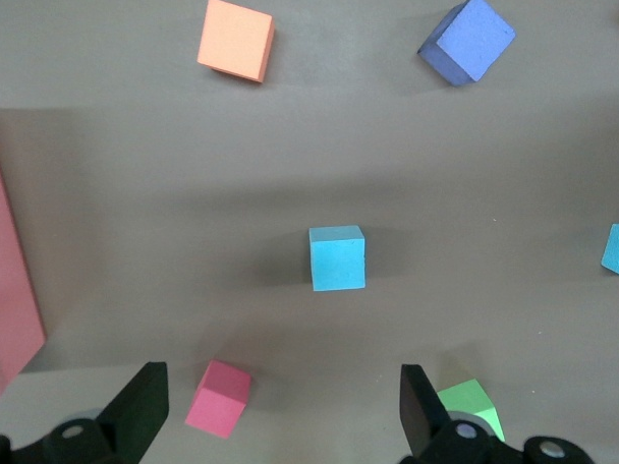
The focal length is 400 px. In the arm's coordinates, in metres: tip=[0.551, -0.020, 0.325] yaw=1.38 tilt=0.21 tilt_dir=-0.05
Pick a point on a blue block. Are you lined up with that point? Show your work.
Blue block: at (471, 37)
Going straight down, the gripper lands at: (293, 196)
Gap right in the picture ≈ 0.182 m
Gap up in the picture ≈ 0.167 m
Picture right, in the arm's axes = (cos(yaw), sin(yaw)) = (cos(1.38), sin(1.38)) = (0.190, 0.982)
Picture up, in the arm's axes = (-sin(yaw), cos(yaw)) = (-0.982, 0.190)
Move = gap right × picture right + gap up × picture up = 0.182 × (0.190, 0.982) + 0.167 × (-0.982, 0.190) = (-0.129, 0.210) m
New position = tip + move = (0.551, -0.020) + (-0.129, 0.210) = (0.422, 0.190) m
Distance to move = √((-0.129)² + 0.210²) = 0.246 m
Lined up (within 0.02 m)? 0.246 ≥ 0.02, so no
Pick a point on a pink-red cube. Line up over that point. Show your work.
Pink-red cube: at (220, 400)
Going straight down, the gripper lands at: (293, 196)
Gap right in the picture ≈ -0.097 m
Gap up in the picture ≈ -0.239 m
Picture right, in the arm's axes = (cos(yaw), sin(yaw)) = (cos(1.38), sin(1.38)) = (0.190, 0.982)
Picture up, in the arm's axes = (-sin(yaw), cos(yaw)) = (-0.982, 0.190)
Move = gap right × picture right + gap up × picture up = -0.097 × (0.190, 0.982) + (-0.239) × (-0.982, 0.190) = (0.216, -0.141) m
New position = tip + move = (0.551, -0.020) + (0.216, -0.141) = (0.767, -0.161) m
Distance to move = √(0.216² + (-0.141)²) = 0.258 m
Lined up to begin with (within 0.02 m)? 0.258 ≥ 0.02, so no
